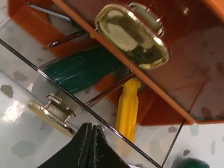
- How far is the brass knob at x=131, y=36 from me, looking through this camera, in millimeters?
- 106 millimeters
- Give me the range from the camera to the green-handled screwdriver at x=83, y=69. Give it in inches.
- 7.5 inches
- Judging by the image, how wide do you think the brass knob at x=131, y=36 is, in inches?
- 0.9 inches
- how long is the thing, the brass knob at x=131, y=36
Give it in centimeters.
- 3.7 centimeters
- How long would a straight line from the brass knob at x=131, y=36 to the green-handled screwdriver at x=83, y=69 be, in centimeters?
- 8.9 centimeters
